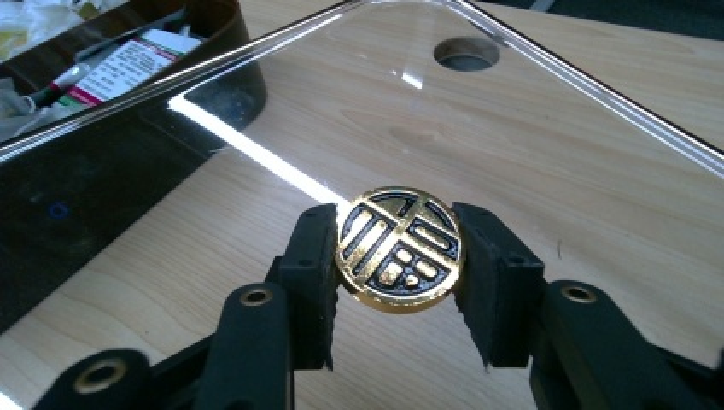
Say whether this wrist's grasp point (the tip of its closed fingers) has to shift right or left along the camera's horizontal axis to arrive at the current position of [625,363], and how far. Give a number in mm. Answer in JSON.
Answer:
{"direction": "right", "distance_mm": 27}

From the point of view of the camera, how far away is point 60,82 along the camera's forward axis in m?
0.215

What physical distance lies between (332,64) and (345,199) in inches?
5.41

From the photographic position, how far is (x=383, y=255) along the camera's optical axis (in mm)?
90

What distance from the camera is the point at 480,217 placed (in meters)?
0.091

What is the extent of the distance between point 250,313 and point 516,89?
24.6 cm

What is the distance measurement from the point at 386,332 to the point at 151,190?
15.4cm

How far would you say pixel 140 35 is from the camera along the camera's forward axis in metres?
0.233

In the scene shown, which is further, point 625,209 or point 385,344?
point 625,209

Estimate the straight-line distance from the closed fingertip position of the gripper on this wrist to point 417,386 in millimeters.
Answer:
75

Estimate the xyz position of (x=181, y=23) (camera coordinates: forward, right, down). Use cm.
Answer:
(25.1, -12.2, -12.4)

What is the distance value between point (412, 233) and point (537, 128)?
0.174 meters

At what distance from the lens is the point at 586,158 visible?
0.688 feet

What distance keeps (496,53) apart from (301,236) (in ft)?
0.856

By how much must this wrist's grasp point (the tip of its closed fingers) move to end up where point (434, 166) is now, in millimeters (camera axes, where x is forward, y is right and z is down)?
(103, 34, -29)

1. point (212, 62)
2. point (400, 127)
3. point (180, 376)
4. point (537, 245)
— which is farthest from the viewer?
point (400, 127)

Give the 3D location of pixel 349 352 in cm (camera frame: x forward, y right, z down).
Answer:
(15.6, -0.5, 6.2)

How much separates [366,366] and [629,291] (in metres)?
0.119

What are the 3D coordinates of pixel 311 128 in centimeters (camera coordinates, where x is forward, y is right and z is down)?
(24.6, -3.3, -5.0)

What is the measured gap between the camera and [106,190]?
189 millimetres

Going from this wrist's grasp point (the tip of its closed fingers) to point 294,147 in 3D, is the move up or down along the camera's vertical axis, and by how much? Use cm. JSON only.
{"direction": "up", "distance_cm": 4.3}

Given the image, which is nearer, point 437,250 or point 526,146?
point 437,250

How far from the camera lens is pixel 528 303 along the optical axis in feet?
0.235

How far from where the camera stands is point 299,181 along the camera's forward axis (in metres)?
0.218

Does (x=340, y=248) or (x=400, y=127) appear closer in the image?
(x=340, y=248)

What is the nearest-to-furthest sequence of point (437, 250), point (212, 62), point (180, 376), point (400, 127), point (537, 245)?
1. point (180, 376)
2. point (437, 250)
3. point (537, 245)
4. point (212, 62)
5. point (400, 127)

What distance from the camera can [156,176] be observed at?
0.688 ft
